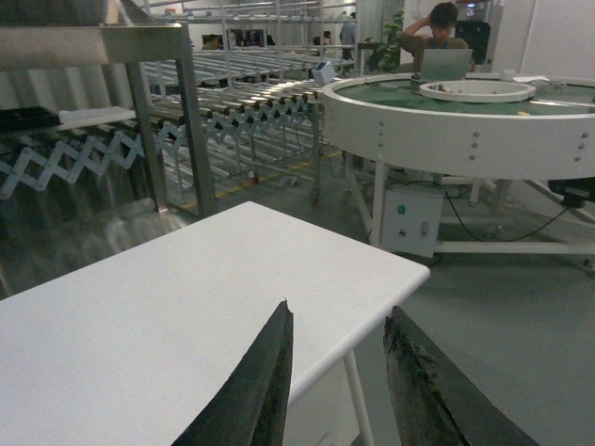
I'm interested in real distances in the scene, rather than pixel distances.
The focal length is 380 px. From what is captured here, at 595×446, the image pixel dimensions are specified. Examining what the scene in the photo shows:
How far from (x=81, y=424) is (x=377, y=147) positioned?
1.48m

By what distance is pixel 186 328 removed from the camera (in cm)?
54.1

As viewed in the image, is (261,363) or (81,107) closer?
(261,363)

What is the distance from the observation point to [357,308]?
559 millimetres

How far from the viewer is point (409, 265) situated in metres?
0.66

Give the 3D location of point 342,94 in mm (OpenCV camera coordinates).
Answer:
(252, -728, 2148)

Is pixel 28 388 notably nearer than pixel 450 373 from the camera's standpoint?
No

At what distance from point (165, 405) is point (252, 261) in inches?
12.44

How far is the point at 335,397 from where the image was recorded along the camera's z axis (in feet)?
2.54

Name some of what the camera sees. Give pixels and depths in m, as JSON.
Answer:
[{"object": "round white conveyor table", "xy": [468, 128], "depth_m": 1.424}]

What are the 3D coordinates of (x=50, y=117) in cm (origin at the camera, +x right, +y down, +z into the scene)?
(-101.0, -43.3, 156.4)

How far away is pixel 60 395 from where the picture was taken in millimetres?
443

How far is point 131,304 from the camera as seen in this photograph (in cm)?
60.0

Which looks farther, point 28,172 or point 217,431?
point 28,172

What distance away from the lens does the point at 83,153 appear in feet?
5.12

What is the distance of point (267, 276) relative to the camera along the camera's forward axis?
2.142 feet

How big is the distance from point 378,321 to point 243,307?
205 mm

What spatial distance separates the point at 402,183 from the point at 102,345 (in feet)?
4.94
